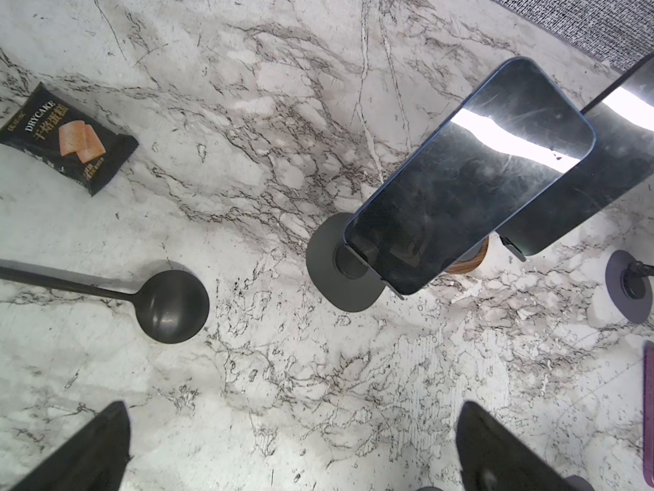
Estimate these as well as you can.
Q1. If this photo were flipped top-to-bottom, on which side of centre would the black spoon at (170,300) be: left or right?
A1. left

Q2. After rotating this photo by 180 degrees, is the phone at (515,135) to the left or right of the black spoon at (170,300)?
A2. left

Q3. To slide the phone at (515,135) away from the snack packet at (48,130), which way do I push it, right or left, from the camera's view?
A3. right

